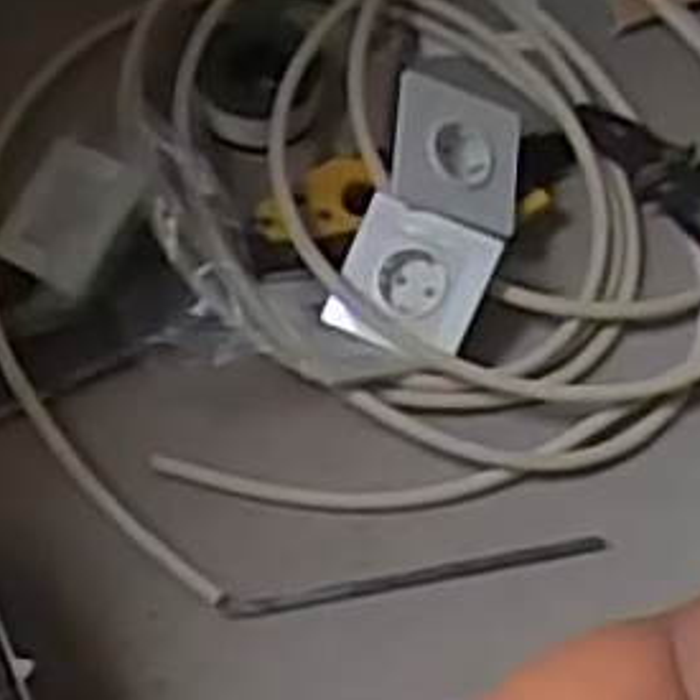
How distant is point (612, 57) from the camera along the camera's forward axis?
108.6cm

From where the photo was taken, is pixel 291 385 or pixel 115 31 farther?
pixel 115 31

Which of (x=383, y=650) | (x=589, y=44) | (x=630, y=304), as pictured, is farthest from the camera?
(x=589, y=44)

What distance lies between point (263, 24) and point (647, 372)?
0.362 m

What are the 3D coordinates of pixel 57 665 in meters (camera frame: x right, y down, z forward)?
(-0.167, 0.180, 0.864)

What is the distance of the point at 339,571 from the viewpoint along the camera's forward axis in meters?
0.907

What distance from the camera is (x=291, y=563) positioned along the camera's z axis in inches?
35.79

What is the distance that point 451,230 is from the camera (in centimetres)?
96.1

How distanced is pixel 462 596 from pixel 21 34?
0.474 meters

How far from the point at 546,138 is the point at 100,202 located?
0.305 m

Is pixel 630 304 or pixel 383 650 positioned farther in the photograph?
pixel 630 304

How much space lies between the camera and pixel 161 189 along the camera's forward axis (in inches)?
38.10

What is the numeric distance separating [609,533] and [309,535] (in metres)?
0.180

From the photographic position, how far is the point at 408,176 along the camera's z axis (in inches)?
37.53

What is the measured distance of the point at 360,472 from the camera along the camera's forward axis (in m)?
0.926

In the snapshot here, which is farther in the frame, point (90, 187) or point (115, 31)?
point (115, 31)

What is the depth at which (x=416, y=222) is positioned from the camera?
96.1cm

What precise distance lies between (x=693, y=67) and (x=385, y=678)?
46.8 centimetres

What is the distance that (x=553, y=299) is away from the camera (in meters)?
0.982

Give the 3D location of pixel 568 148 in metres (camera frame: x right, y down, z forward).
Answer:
(0.146, -0.134, 1.059)

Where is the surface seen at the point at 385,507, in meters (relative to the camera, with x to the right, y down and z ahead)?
(0.021, 0.095, 0.922)

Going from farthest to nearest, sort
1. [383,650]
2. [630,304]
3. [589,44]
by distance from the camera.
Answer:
[589,44] > [630,304] > [383,650]

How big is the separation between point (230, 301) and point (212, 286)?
1.6 cm
